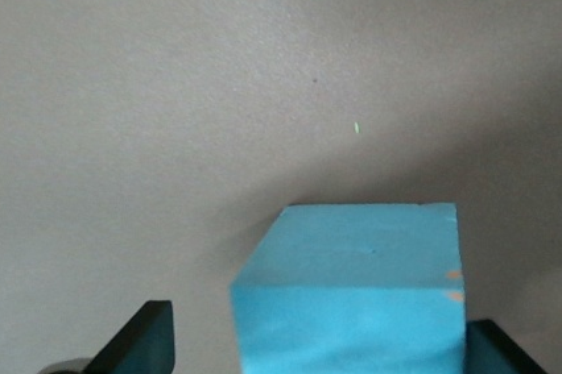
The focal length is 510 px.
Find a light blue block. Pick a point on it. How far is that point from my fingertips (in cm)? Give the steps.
Where the fingertips would meet: at (324, 331), depth ≈ 16.4 cm
Light blue block: at (347, 296), depth ≈ 13.0 cm
Forward = object depth - fingertip depth = 13.0 - 16.4 = -3.4 cm
Right of the fingertips ≈ 0.8 cm
Down from the fingertips ≈ -2.2 cm
Straight-line distance = √(forward² + right² + down²) = √((-3.4)² + 0.8² + (-2.2)²) = 4.1 cm
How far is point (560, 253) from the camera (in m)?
0.181
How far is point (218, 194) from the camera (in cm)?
19.3
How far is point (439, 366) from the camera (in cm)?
13.1
